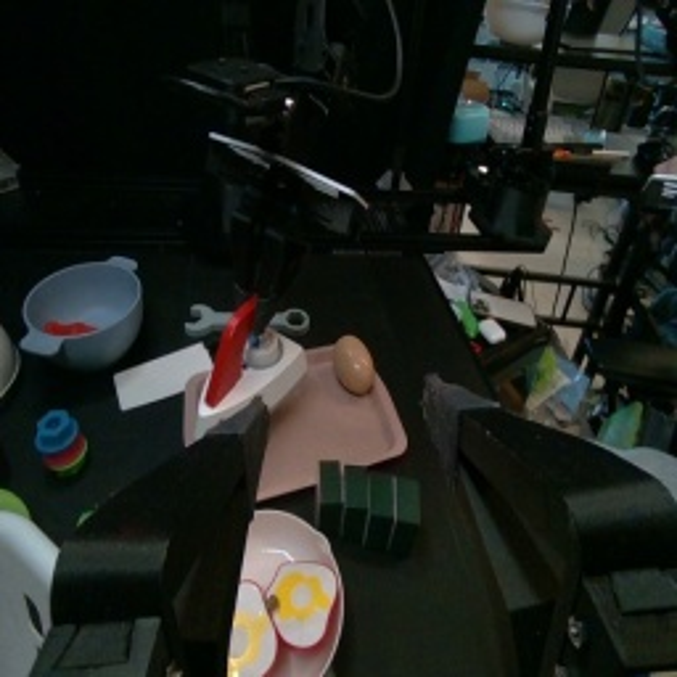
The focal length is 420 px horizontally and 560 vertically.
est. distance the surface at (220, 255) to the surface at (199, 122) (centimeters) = 23.5
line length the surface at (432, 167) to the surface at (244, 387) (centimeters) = 70.6
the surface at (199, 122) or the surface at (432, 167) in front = surface at (199, 122)
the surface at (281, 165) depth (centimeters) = 30.9
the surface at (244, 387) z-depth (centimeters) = 44.0
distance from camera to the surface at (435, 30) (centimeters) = 87.3
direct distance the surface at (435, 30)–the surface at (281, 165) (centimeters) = 73.2
